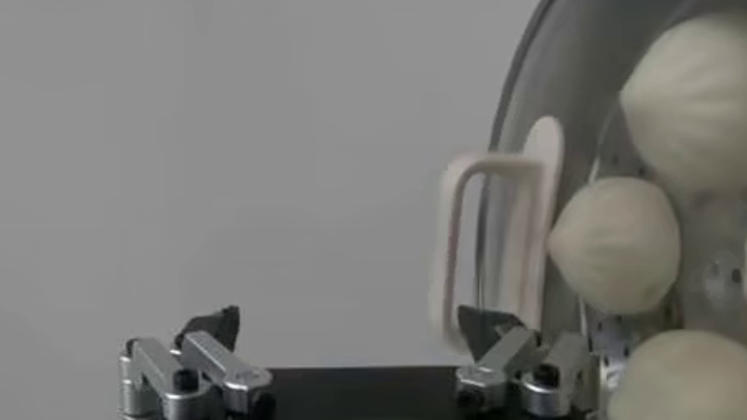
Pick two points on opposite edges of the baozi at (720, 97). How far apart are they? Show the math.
Real size ≈ 7.5 cm
Edges: (700, 17), (743, 187)
Size in the image = √((743 − 700)² + (187 − 17)²) = 175 px
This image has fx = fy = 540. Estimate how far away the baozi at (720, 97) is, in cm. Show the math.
Distance from the camera = focal length × real size ÷ size in the image = 540 × 7.5 ÷ 175 = 23.1 cm
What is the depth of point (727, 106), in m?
0.215
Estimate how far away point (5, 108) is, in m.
0.522
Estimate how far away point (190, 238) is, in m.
0.534
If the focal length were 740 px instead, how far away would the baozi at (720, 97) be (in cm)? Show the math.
Distance from the camera = focal length × real size ÷ size in the image = 740 × 7.5 ÷ 175 = 31.7 cm
